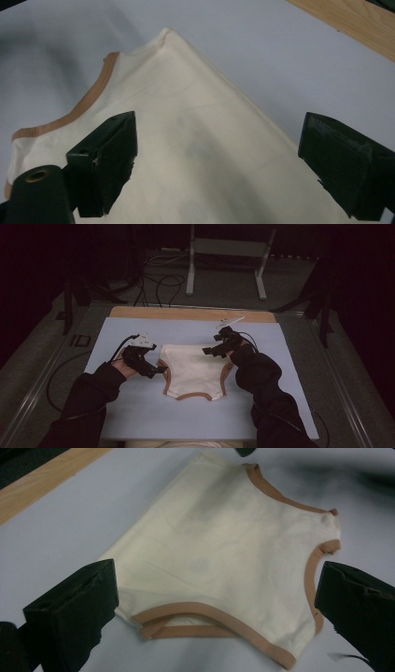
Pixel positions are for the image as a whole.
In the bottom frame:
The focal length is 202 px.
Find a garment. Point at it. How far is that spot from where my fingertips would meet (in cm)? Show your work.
Where the fingertips would meet: at (215, 571), depth ≈ 11.2 cm
Garment: at (224, 555), depth ≈ 23.8 cm
Forward = object depth - fingertip depth = 23.8 - 11.2 = 12.6 cm
Right of the fingertips ≈ 2.2 cm
Down from the fingertips ≈ -1.1 cm
Straight-line distance = √(forward² + right² + down²) = √(12.6² + 2.2² + (-1.1)²) = 12.8 cm
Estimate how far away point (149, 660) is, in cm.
17.8
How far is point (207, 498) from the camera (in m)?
0.29
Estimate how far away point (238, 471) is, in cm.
32.5
